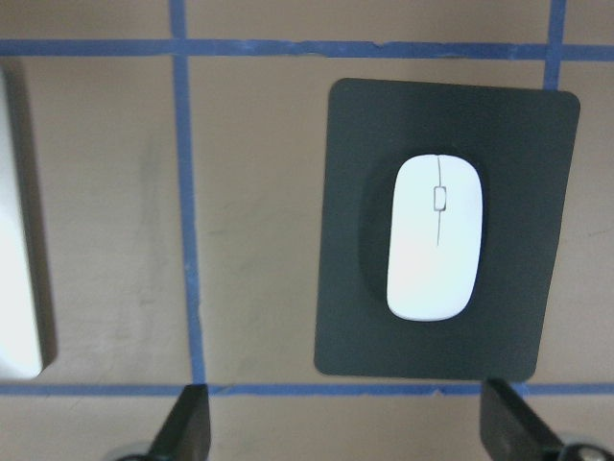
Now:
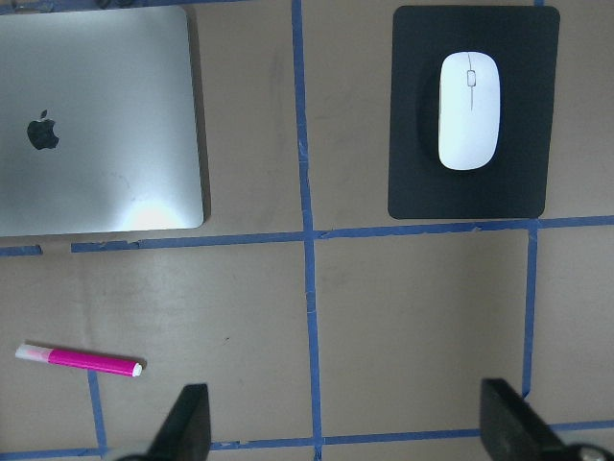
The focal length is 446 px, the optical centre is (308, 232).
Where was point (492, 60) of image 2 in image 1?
[474, 169]
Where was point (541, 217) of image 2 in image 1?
[529, 382]
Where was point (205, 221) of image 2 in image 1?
[48, 366]
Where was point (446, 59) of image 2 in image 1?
[405, 164]
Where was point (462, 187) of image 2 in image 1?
[420, 339]
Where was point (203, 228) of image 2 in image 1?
[46, 374]
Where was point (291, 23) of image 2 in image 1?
[174, 95]
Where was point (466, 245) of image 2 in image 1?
[422, 413]
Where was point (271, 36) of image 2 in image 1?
[143, 113]
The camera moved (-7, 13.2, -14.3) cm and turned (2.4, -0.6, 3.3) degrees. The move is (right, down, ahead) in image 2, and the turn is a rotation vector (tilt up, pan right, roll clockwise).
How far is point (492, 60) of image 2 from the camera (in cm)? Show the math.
Same point in image 1: (474, 169)
Lens distortion: small
Corrected for the turn = (474, 169) rotated by (-2.4, 0.6, -3.3) degrees = (475, 178)
Disparity in y = 178 − 60 = 118 px
Pixels from centre = 178 − 232 = -54 px
Depth = (focal length × move down − pixels from centre × move ahead) ÷ disparity = (446 × 13.2 − (-54) × (-14.3)) ÷ 118 = (5887.2 − 772.2) ÷ 118 = 5115 ÷ 118 = 43.3 cm
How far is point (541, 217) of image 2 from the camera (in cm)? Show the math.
Same point in image 1: (529, 382)
Lens distortion: small
Corrected for the turn = (529, 382) rotated by (-2.4, 0.6, -3.3) degrees = (547, 391)
Disparity in y = 391 − 217 = 174 px
Pixels from centre = 391 − 232 = 159 px
Depth = (focal length × move down − pixels from centre × move ahead) ÷ disparity = (446 × 13.2 − 159 × (-14.3)) ÷ 174 = (5887.2 − (-2273.7)) ÷ 174 = 8160.9 ÷ 174 = 46.9 cm
